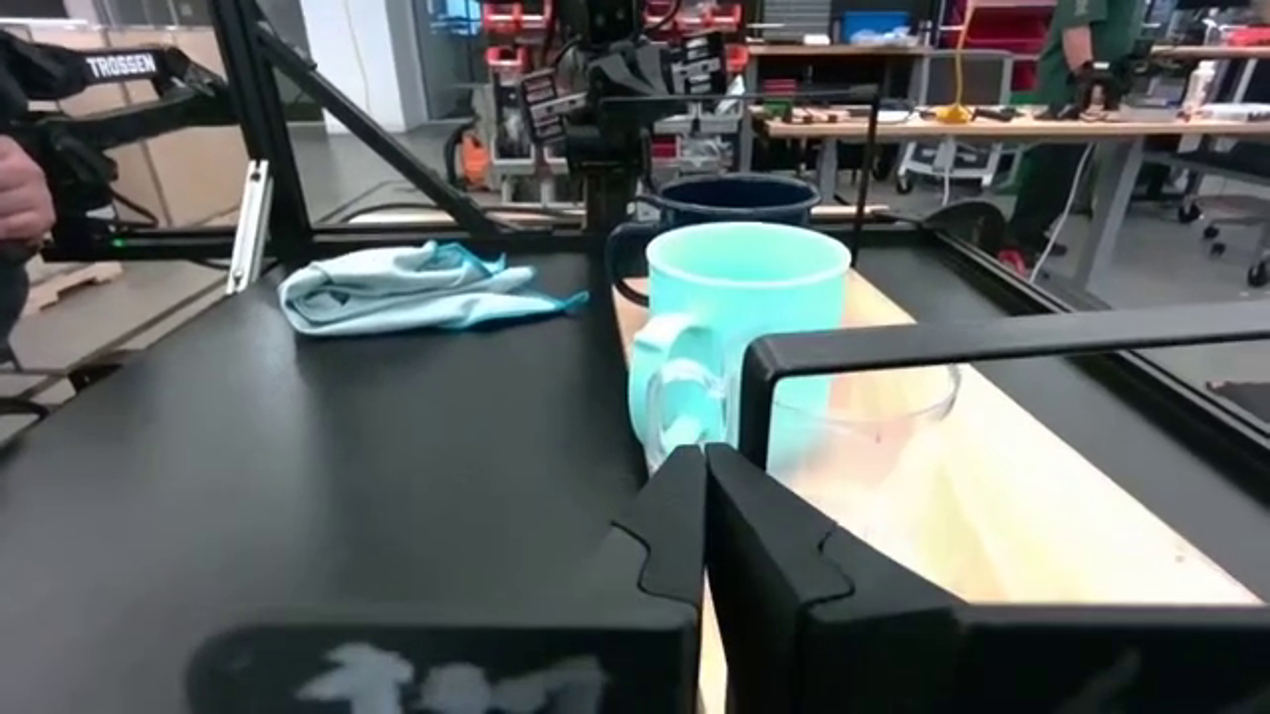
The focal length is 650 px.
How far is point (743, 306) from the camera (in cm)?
24.5
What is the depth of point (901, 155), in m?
3.58
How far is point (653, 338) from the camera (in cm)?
24.9
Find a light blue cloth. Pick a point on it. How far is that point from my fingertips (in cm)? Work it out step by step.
Where the fingertips would meet: pixel (701, 472), depth ~ 10.9 cm
Light blue cloth: pixel (378, 290), depth ~ 54.2 cm
Ahead = object depth - fingertip depth = 54.2 - 10.9 = 43.3 cm
Right of the fingertips ~ -23.0 cm
Down from the fingertips ~ -7.9 cm
Straight-line distance = sqrt(ahead**2 + right**2 + down**2) = sqrt(43.3**2 + (-23.0)**2 + (-7.9)**2) = 49.7 cm
